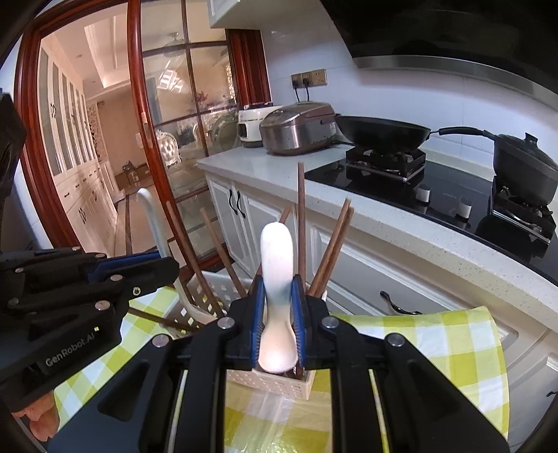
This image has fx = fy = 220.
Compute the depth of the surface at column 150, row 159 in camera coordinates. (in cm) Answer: About 103.2 cm.
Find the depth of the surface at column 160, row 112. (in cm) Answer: 98.8 cm, roughly.
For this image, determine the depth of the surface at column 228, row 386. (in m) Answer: Depth: 0.236 m.
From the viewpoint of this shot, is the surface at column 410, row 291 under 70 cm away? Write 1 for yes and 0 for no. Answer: 1
